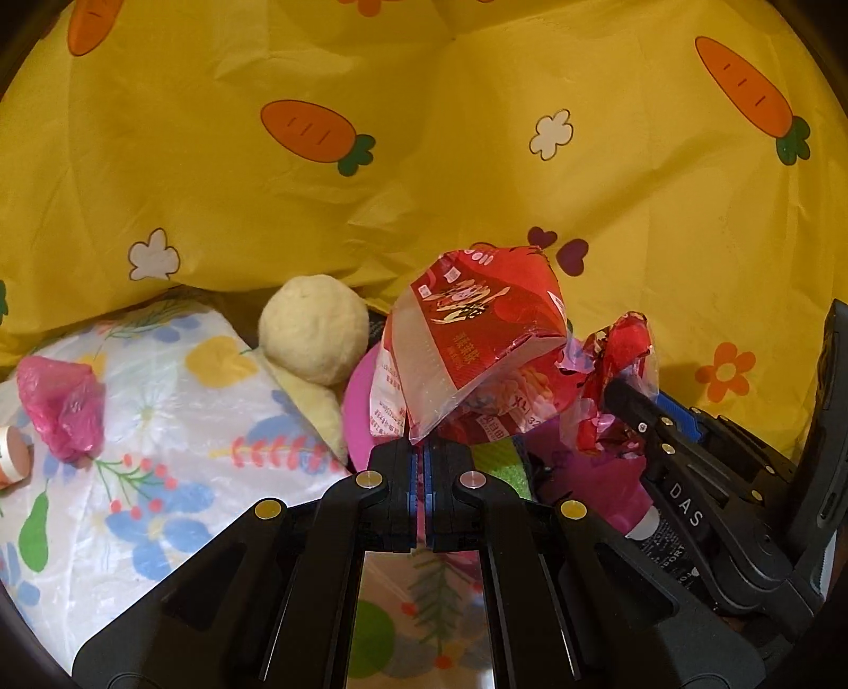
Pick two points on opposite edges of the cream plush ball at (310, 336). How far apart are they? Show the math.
Actual size ≈ 12.5 cm
Edge pixels: (291, 372), (341, 282)
Size in pixels = √((341 − 291)² + (372 − 282)²) = 103 px
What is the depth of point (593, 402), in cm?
16.3
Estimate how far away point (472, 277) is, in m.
0.13
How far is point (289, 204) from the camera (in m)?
0.39
